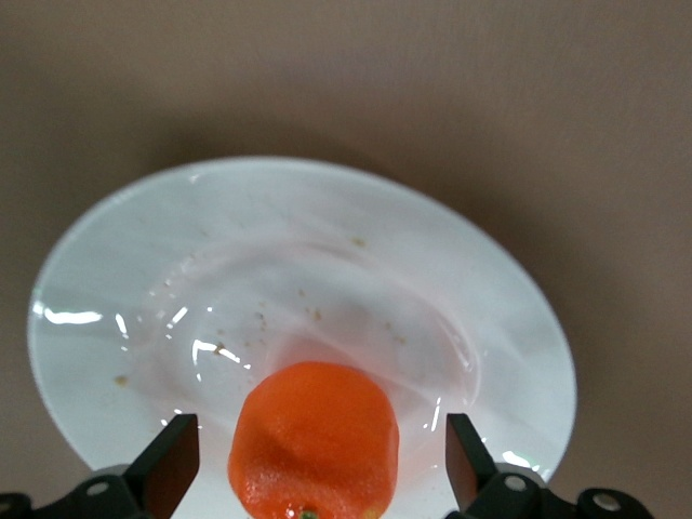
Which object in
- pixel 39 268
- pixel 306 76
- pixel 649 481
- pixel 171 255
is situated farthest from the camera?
pixel 649 481

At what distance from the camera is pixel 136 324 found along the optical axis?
0.611ft

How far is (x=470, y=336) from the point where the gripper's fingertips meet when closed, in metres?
0.069

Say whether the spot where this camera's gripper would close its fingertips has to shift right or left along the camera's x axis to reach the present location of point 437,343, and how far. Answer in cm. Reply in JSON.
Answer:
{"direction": "right", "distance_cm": 4.9}

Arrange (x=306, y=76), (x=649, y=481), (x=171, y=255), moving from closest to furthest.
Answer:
1. (x=306, y=76)
2. (x=171, y=255)
3. (x=649, y=481)

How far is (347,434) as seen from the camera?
15.9cm

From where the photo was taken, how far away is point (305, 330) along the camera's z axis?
0.626 ft

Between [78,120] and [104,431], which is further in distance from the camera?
[104,431]

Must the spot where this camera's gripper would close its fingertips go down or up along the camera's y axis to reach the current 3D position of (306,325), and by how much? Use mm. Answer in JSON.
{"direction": "up", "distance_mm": 34}

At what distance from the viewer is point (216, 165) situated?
131mm

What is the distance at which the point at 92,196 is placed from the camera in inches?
6.89

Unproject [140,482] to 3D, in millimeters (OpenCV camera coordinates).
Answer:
(-57, 59, 113)

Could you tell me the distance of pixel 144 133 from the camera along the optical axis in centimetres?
16.0

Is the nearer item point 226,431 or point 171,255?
point 171,255

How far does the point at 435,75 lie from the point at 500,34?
0.076 ft

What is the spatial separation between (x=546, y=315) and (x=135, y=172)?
16.6 centimetres

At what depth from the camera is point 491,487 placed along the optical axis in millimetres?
104

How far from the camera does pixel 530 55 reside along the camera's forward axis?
0.443 feet

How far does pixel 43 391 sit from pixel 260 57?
0.565ft

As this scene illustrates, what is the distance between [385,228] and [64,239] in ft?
0.380

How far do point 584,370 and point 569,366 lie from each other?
0.153 ft

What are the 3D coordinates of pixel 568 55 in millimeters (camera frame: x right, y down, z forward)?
(71, -67, 134)

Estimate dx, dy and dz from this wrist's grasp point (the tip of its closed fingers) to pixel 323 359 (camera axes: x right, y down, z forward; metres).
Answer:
(-0.002, -0.017, 0.034)

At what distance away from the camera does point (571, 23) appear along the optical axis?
130 millimetres

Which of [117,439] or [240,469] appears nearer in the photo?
[240,469]

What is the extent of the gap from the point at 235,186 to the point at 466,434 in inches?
4.31

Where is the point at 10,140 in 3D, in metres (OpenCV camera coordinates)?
(-0.136, -0.050, 0.166)
